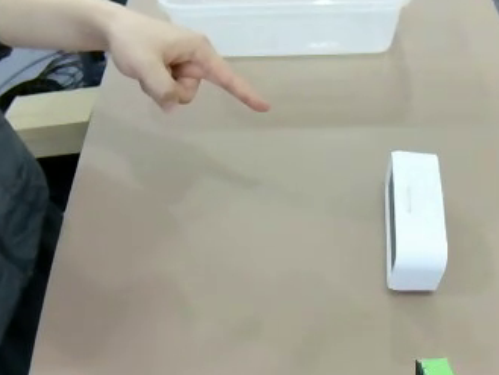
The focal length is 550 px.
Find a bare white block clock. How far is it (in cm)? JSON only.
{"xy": [417, 217], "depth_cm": 49.9}
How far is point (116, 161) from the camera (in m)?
0.655
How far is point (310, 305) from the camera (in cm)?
53.7
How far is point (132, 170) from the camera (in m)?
0.646
